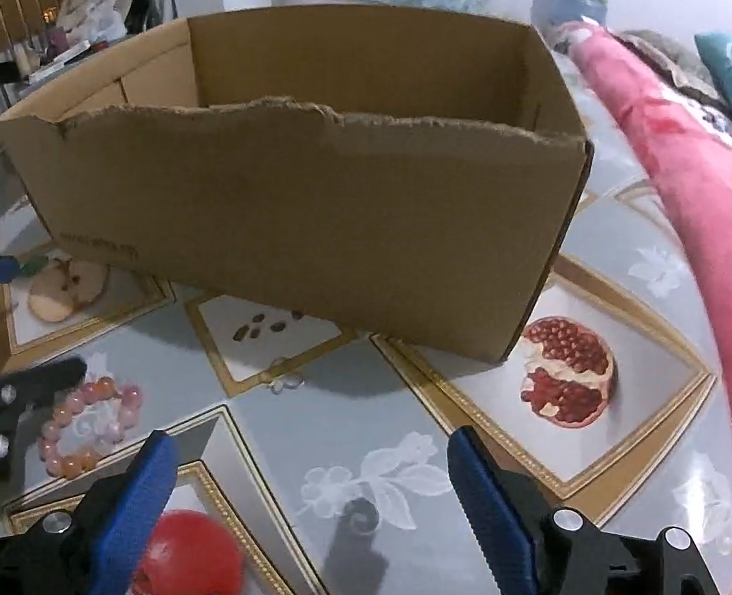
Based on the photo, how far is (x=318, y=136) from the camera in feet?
0.419

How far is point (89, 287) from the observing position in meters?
0.220

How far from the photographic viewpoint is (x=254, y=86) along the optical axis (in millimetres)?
338

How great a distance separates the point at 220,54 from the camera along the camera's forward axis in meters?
0.319

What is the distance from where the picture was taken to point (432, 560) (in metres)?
0.131

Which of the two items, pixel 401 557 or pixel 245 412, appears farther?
pixel 245 412

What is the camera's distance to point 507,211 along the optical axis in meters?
0.129

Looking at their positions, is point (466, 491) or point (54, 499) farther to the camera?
point (54, 499)

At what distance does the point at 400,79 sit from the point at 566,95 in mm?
201

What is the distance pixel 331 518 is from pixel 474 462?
0.074 meters

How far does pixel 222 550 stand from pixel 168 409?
0.227 feet

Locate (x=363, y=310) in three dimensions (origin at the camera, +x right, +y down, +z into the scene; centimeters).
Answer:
(-0.1, 0.6, 19.0)

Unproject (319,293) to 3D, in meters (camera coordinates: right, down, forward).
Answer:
(-0.021, -0.002, 0.190)

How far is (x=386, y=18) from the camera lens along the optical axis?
10.59 inches

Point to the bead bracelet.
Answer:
(92, 426)

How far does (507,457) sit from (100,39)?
6.145 feet

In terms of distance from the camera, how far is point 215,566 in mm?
125

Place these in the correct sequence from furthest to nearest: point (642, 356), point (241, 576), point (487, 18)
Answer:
point (487, 18) → point (642, 356) → point (241, 576)

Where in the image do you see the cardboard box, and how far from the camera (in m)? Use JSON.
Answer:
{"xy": [303, 221], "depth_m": 0.158}
